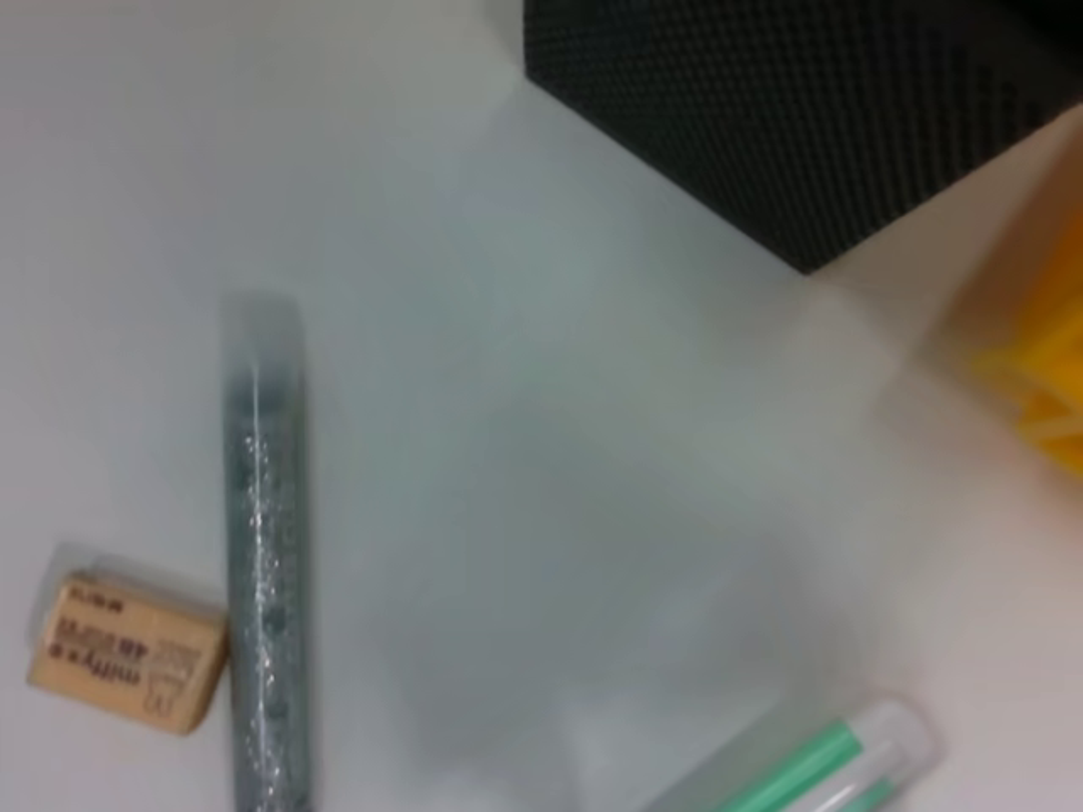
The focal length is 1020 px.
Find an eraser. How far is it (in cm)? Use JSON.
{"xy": [126, 652], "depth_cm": 19.2}
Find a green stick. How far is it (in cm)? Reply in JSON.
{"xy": [797, 768], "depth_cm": 19.5}
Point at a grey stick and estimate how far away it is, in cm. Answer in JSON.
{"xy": [268, 557], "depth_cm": 19.4}
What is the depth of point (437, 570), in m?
0.203
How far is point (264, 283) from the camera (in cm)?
20.5
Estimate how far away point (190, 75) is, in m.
0.206
